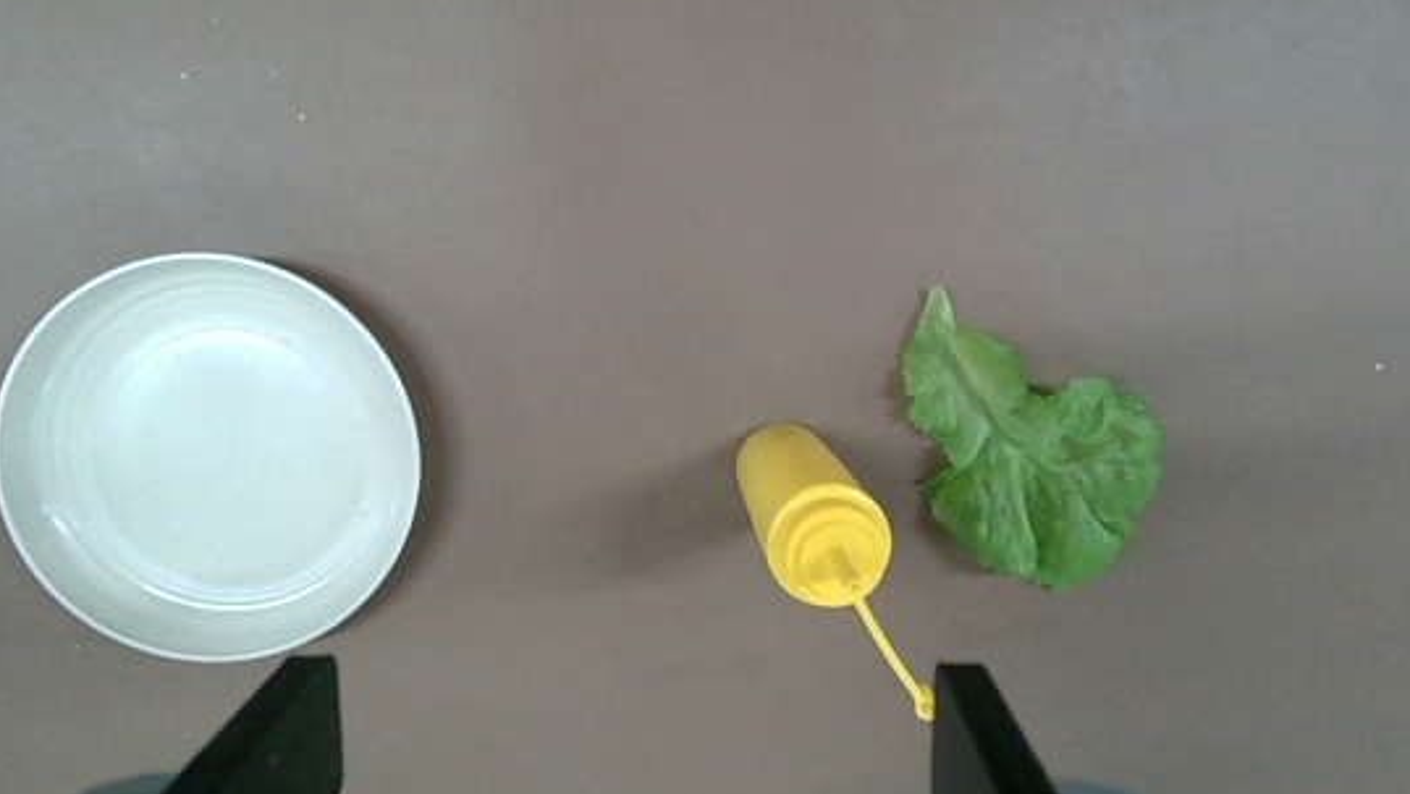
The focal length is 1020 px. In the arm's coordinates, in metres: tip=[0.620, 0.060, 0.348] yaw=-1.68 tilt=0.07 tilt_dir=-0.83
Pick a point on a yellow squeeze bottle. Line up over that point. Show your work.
Yellow squeeze bottle: at (824, 533)
Going straight down, the gripper lands at: (650, 392)
Gap right in the image ≈ 0.063 m
Gap up in the image ≈ -0.033 m
Image right, in the arm's axes = (cos(yaw), sin(yaw)) = (cos(-1.68), sin(-1.68)) = (-0.109, -0.994)
Image up, in the arm's axes = (-sin(yaw), cos(yaw)) = (0.994, -0.109)
Move = gap right · image right + gap up · image up = 0.063 · (-0.109, -0.994) + (-0.033) · (0.994, -0.109) = (-0.040, -0.059) m
New position = tip + move = (0.620, 0.060) + (-0.040, -0.059) = (0.580, 0.001) m
Distance to move = √((-0.040)² + (-0.059)²) = 0.071 m
Lined up before moving (within 0.02 m)? 0.071 ≥ 0.02, so no
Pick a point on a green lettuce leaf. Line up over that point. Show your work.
Green lettuce leaf: at (1047, 488)
Going straight down, the gripper lands at: (650, 392)
Gap right in the image ≈ 0.201 m
Gap up in the image ≈ -0.051 m
Image right, in the arm's axes = (cos(yaw), sin(yaw)) = (cos(-1.68), sin(-1.68)) = (-0.109, -0.994)
Image up, in the arm's axes = (-sin(yaw), cos(yaw)) = (0.994, -0.109)
Move = gap right · image right + gap up · image up = 0.201 · (-0.109, -0.994) + (-0.051) · (0.994, -0.109) = (-0.073, -0.194) m
New position = tip + move = (0.620, 0.060) + (-0.073, -0.194) = (0.547, -0.134) m
Distance to move = √((-0.073)² + (-0.194)²) = 0.207 m
Lined up before moving (within 0.02 m)? 0.207 ≥ 0.02, so no
